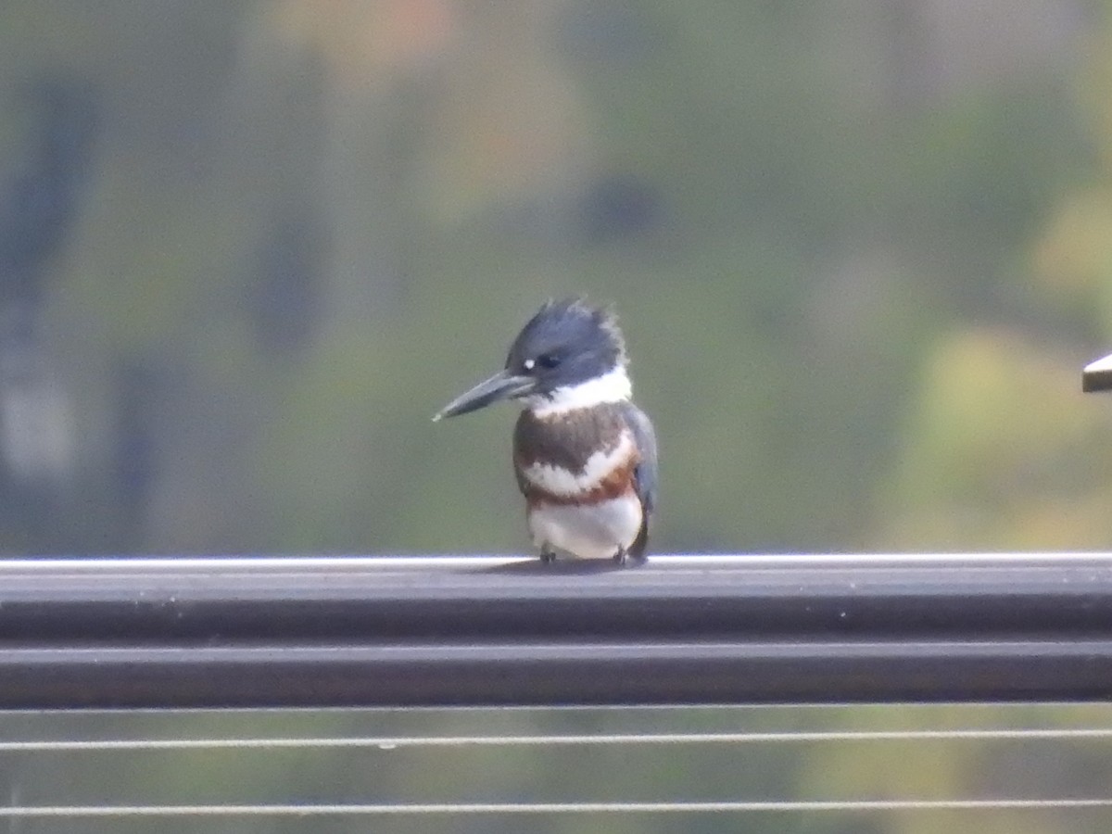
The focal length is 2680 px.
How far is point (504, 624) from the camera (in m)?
1.22
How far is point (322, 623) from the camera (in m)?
1.22
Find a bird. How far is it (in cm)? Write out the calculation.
Position in the image: (574, 434)
Endpoints: (546, 302), (604, 558)
Size in the image = sqrt((604 - 546)^2 + (558 - 302)^2) = 262 px
True size: about 16.2 cm
Depth = focal length * true size / size in the image = 2680 * 16.2 / 262 = 165.7 cm
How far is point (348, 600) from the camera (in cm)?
122.1
